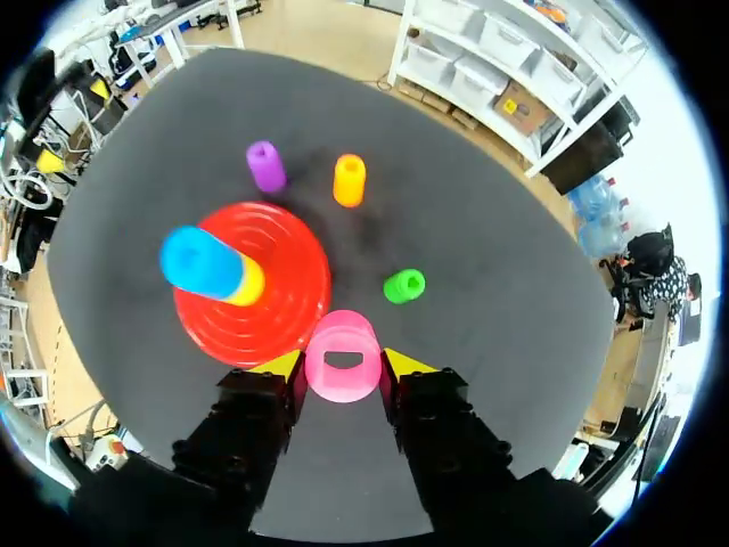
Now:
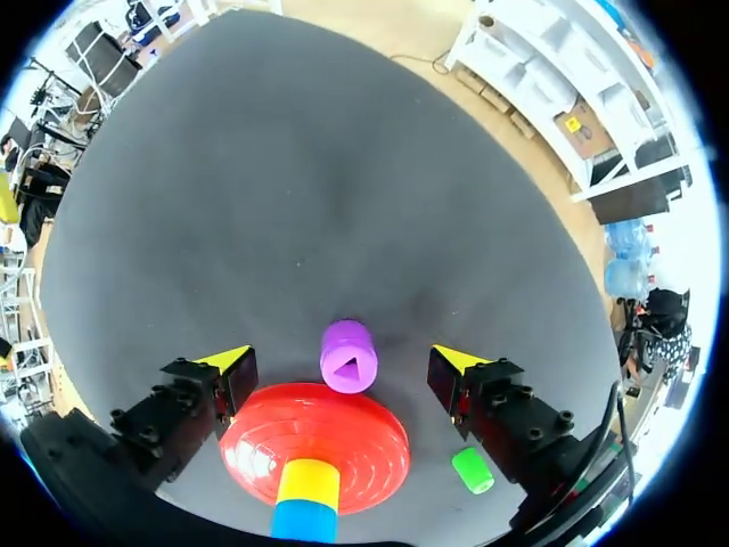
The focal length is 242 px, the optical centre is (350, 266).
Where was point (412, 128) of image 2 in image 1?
[312, 90]
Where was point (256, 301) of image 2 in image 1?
[225, 169]
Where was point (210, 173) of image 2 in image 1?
[206, 125]
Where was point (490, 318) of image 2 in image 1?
[368, 161]
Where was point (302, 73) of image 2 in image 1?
[256, 79]
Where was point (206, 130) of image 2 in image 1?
[205, 109]
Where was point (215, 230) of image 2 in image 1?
[207, 145]
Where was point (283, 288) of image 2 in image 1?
[240, 160]
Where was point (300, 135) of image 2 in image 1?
[253, 103]
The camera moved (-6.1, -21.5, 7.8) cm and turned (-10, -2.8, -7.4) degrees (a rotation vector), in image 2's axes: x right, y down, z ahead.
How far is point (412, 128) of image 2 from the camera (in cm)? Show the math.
Same point in image 1: (312, 90)
Lens distortion: too large to triangulate
Estimated depth: about 17.6 cm
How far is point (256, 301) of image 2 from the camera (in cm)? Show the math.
Same point in image 1: (225, 169)
Lens distortion: too large to triangulate
Estimated depth: about 16.6 cm
